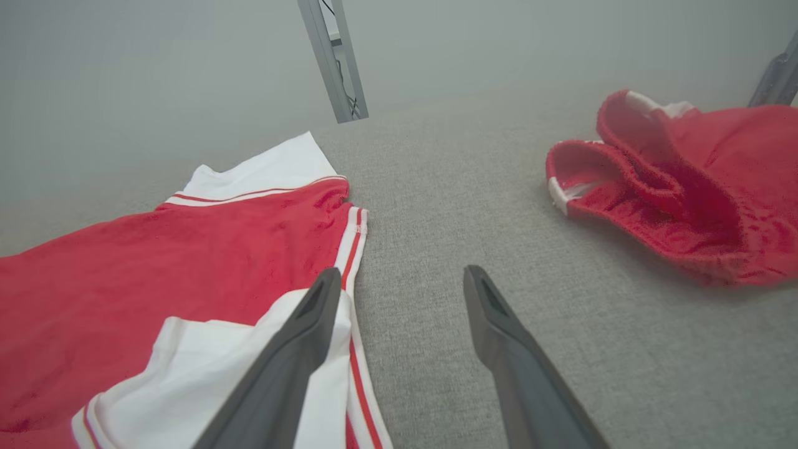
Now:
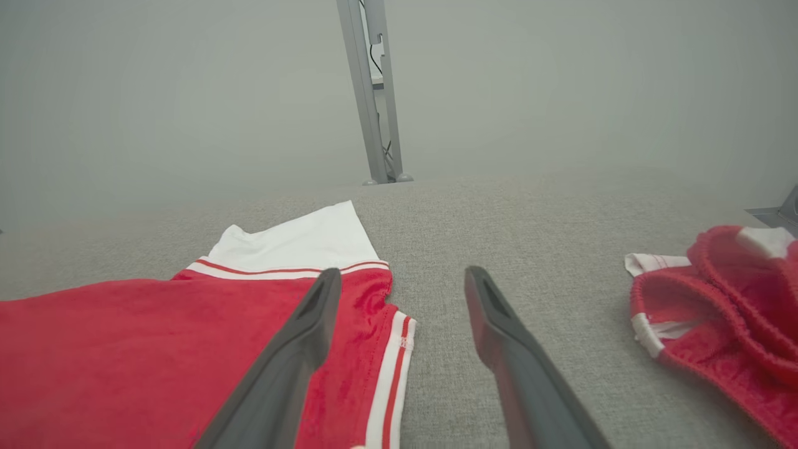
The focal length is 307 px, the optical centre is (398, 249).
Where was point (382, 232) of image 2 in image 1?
[341, 156]
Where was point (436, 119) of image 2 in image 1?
[397, 60]
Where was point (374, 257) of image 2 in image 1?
[332, 173]
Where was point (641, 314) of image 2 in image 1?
[552, 178]
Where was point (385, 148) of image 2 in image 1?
[351, 99]
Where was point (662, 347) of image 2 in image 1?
[568, 199]
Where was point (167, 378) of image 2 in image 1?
[160, 282]
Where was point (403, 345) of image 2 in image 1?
[358, 231]
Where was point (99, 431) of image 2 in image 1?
[106, 326]
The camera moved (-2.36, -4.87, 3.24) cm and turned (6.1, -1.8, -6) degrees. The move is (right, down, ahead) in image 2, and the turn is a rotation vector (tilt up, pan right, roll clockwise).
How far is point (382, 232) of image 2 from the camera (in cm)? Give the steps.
In image 1: (341, 156)
Lens distortion: small
Corrected for the turn = (341, 156) rotated by (-6.1, 1.8, 6) degrees = (360, 186)
Shift in y = 186 − 232 = -46 px
Pixels from centre = 186 − 249 = -63 px
Depth = (focal length × move down − pixels from centre × move ahead) / shift = (307 × (-4.87) − (-63) × 3.24) / (-46) = (-1495.09 − (-204.12)) / (-46) = -1290.97 / (-46) = 28.1 cm
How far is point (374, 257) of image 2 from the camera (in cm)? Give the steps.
In image 1: (332, 173)
Lens distortion: small
Corrected for the turn = (332, 173) rotated by (-6.1, 1.8, 6) degrees = (350, 201)
Shift in y = 201 − 257 = -56 px
Pixels from centre = 201 − 249 = -48 px
Depth = (focal length × move down − pixels from centre × move ahead) / shift = (307 × (-4.87) − (-48) × 3.24) / (-56) = (-1495.09 − (-155.52)) / (-56) = -1339.57 / (-56) = 23.9 cm
